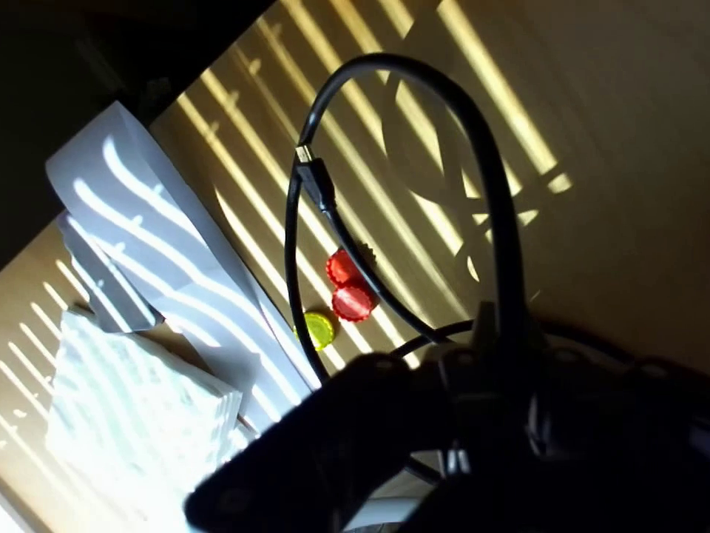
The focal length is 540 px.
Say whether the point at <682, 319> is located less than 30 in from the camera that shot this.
yes
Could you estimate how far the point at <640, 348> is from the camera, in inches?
14.3 in
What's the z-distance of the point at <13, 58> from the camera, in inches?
40.6 in
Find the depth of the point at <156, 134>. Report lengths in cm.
42.0 cm
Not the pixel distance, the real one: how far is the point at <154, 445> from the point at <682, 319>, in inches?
17.3 in
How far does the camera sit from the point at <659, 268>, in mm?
344 mm
